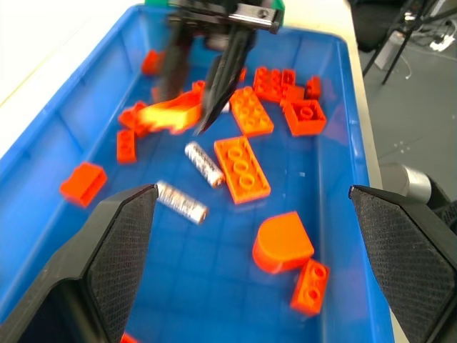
Input: If the orange brick near (248, 185) tows the battery near (172, 198) behind it, which way is the pair heading in the image, right or left?
Output: right
Input: Measuring horizontal pixel position from the image's left edge, is the battery near (172, 198) farther from that edge than the orange brick near (248, 185)?
Output: no
